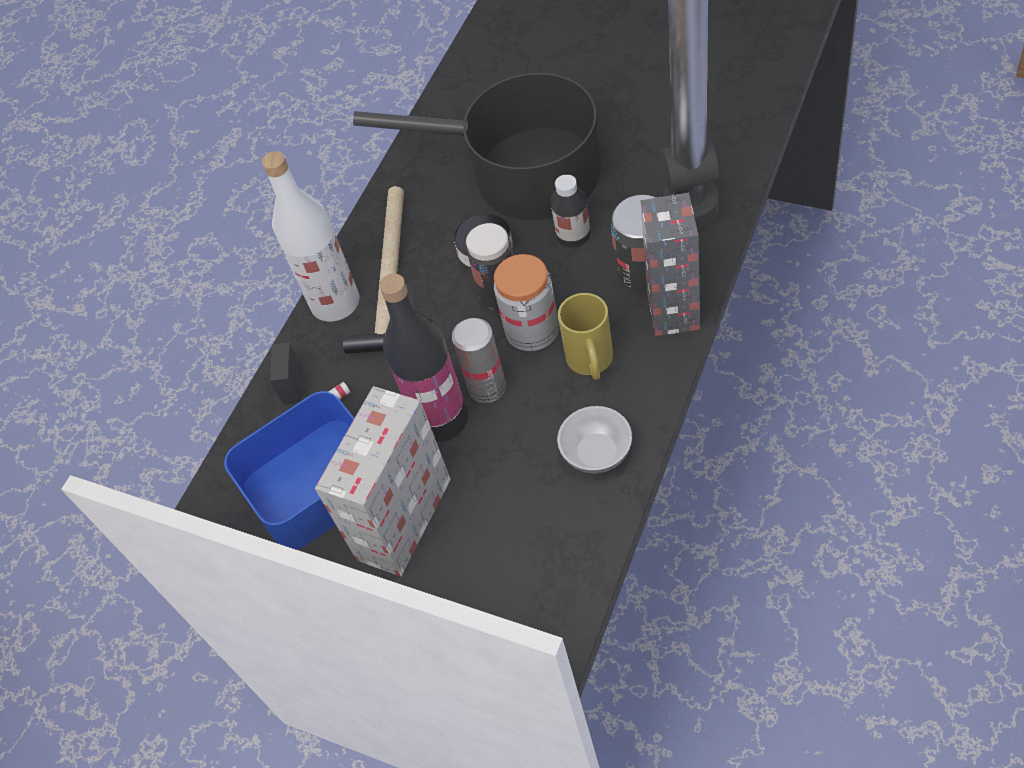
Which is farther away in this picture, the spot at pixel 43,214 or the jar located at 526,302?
The spot at pixel 43,214.
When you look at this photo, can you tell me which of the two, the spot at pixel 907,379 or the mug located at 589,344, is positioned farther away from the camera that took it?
The spot at pixel 907,379.
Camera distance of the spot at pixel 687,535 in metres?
Approximately 2.23m.
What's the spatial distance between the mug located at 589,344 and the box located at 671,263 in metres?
Approximately 0.15m.
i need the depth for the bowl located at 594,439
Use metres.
Approximately 1.59m.
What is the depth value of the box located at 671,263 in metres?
Approximately 1.54m.
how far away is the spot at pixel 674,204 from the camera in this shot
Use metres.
Approximately 1.53m.
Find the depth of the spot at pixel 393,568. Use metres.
Approximately 1.50m.
